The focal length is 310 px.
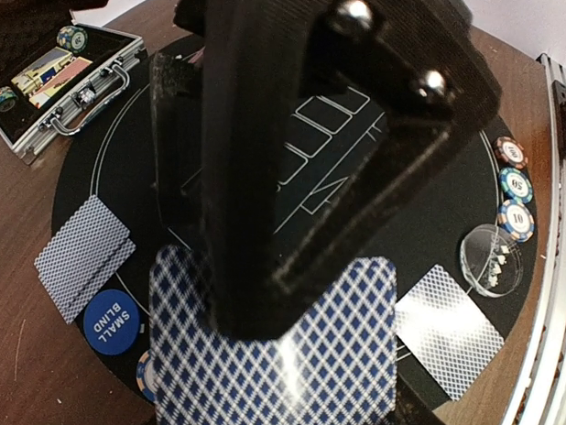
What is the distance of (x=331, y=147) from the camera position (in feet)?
0.855

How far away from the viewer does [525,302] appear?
19.2 centimetres

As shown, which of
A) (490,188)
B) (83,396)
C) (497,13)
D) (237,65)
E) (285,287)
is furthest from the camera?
(497,13)

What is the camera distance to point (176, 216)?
13.5 centimetres

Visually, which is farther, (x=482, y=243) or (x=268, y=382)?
(x=482, y=243)

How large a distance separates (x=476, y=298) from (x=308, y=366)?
0.635ft

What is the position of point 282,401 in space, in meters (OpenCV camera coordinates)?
(0.000, 0.043, 0.061)

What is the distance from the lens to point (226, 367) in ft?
0.196

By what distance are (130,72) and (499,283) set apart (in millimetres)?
446

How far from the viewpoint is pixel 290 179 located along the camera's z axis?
0.803ft

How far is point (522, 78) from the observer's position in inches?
13.42

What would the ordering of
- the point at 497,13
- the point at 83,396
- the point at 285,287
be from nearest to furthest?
the point at 285,287 → the point at 83,396 → the point at 497,13

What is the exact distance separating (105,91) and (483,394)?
475mm

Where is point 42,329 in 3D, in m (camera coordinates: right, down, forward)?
(-0.197, 0.094, 0.187)

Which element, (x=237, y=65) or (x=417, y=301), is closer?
(x=237, y=65)

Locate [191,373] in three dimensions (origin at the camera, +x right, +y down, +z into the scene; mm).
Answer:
(-20, 34, 57)

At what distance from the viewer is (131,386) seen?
0.170 m

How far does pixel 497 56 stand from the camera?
36.6cm

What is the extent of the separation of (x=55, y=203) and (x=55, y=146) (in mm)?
87

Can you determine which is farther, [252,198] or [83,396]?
[83,396]

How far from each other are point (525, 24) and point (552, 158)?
327 millimetres

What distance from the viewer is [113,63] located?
0.298 m

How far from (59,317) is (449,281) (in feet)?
0.998
